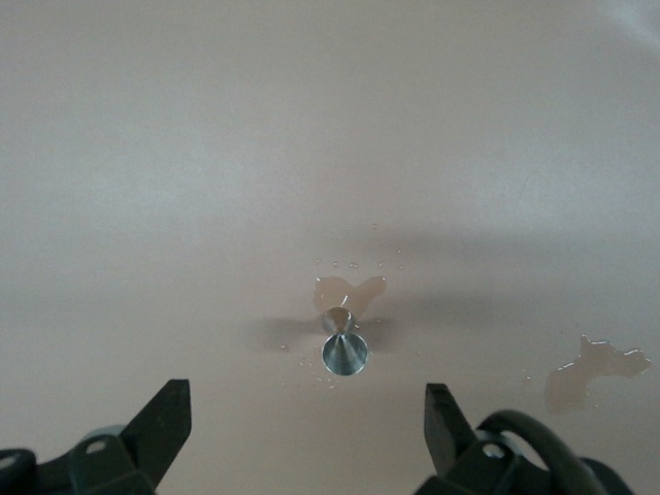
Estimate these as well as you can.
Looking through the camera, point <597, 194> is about 53.1 centimetres away.
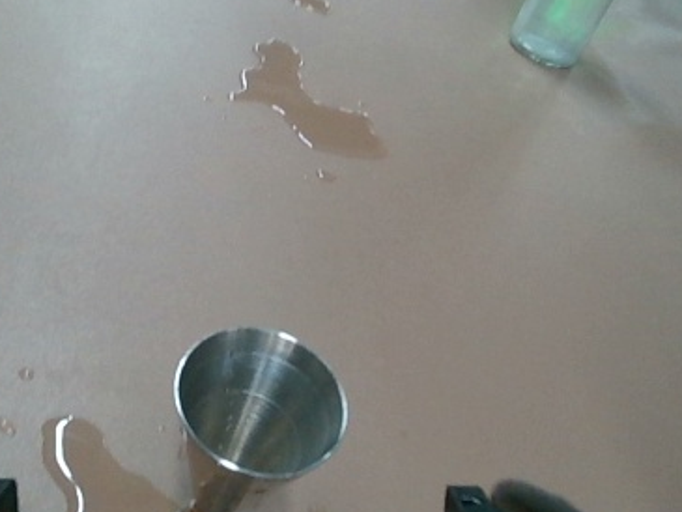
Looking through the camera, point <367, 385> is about 36.7 centimetres away.
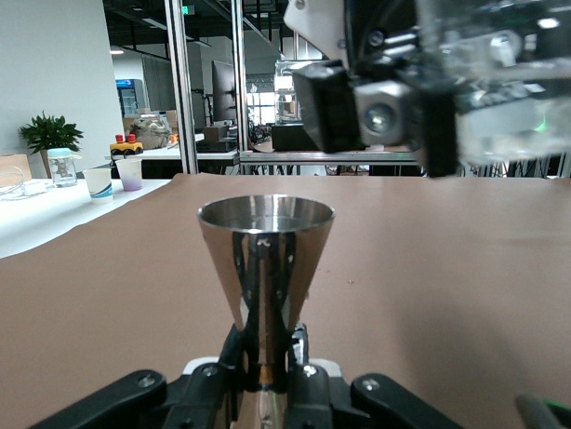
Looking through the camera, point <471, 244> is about 58.9 centimetres away.
